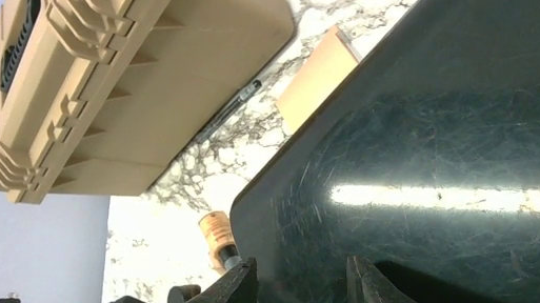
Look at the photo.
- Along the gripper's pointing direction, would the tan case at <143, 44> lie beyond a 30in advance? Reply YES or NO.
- NO
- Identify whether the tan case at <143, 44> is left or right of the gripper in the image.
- Left
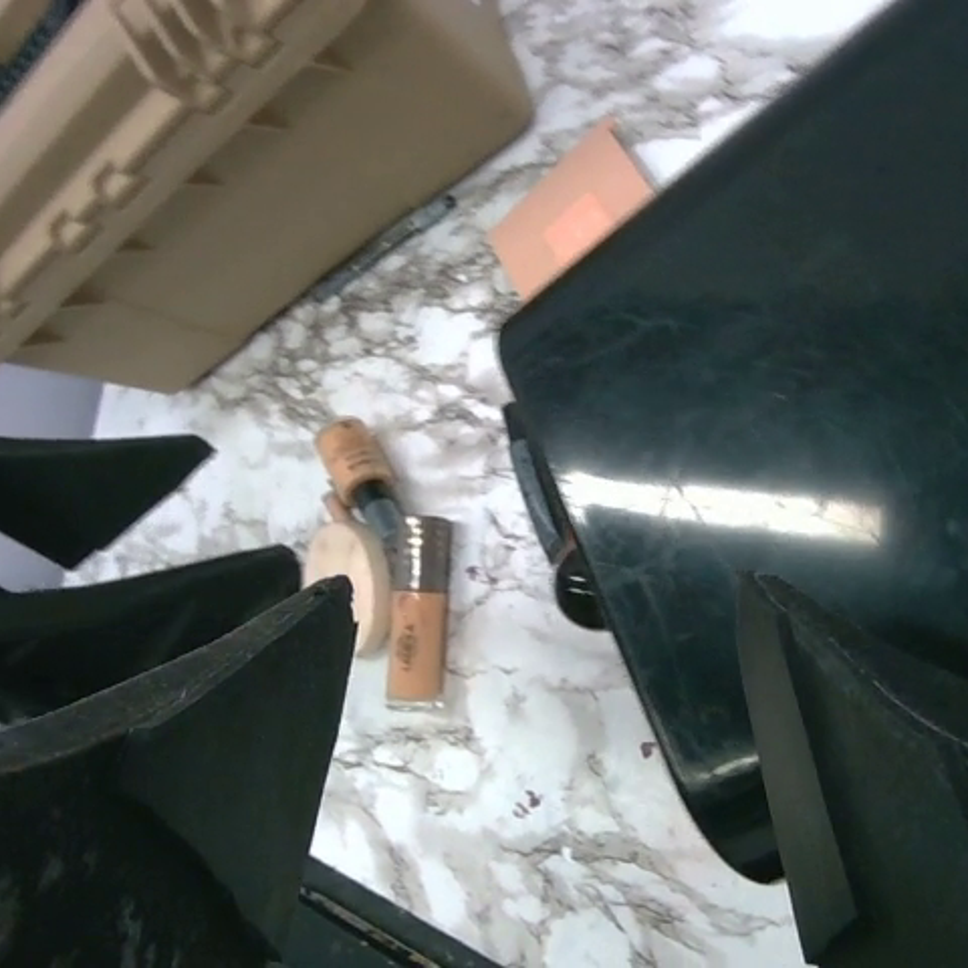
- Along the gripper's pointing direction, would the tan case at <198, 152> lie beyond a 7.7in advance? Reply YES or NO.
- YES
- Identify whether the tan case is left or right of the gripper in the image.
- Left
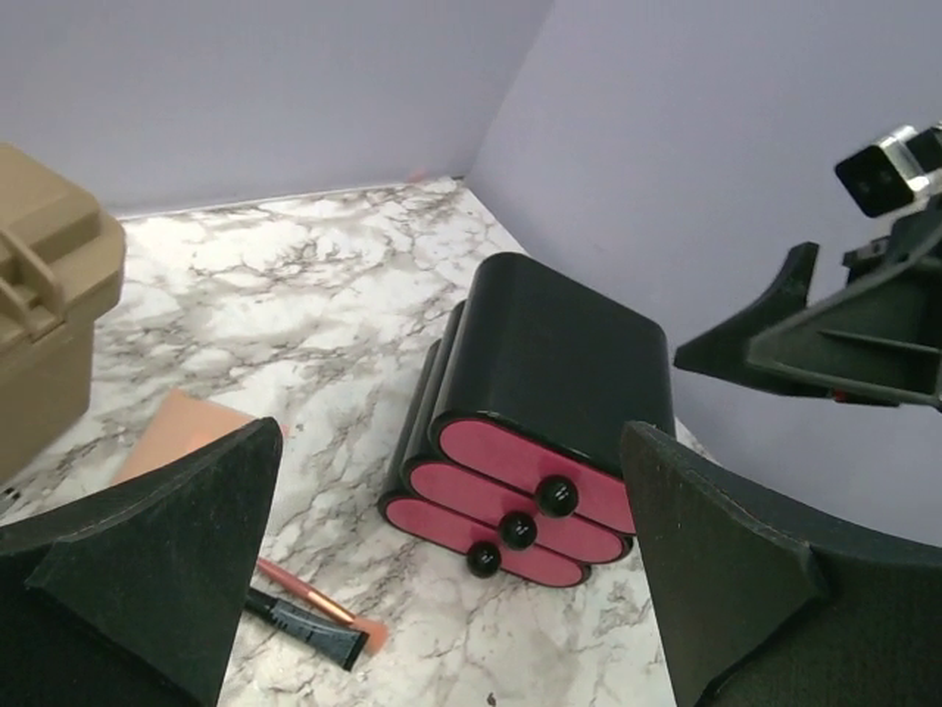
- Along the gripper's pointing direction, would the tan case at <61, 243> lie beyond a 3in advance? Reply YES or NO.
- YES
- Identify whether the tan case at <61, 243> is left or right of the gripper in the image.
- Left
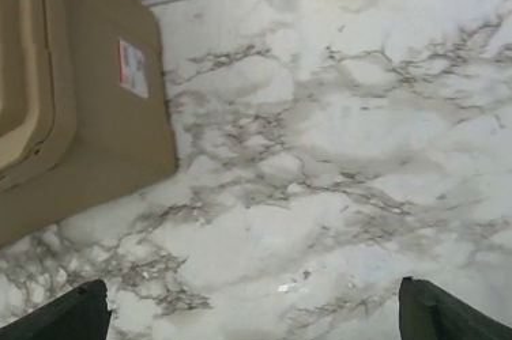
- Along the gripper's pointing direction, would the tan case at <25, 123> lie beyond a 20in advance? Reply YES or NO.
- NO
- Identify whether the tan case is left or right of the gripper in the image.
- Left
